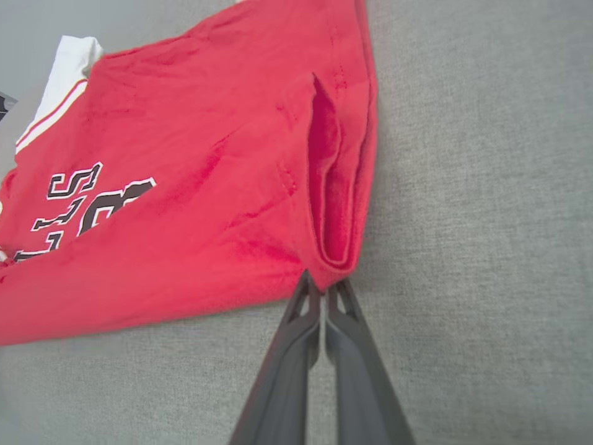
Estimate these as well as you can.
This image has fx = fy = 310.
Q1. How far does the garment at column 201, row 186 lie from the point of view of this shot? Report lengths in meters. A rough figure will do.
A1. Its depth is about 0.19 m.

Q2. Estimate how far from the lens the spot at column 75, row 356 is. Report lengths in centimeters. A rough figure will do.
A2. Its depth is about 22 cm.

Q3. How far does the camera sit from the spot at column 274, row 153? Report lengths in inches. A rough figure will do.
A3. 6 in.

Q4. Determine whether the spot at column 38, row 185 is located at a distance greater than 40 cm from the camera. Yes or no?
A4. no

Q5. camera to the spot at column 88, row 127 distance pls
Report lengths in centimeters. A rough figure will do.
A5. 26 cm or so.

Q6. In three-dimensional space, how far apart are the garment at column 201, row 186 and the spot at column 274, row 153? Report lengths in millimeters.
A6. Just about 55 mm.

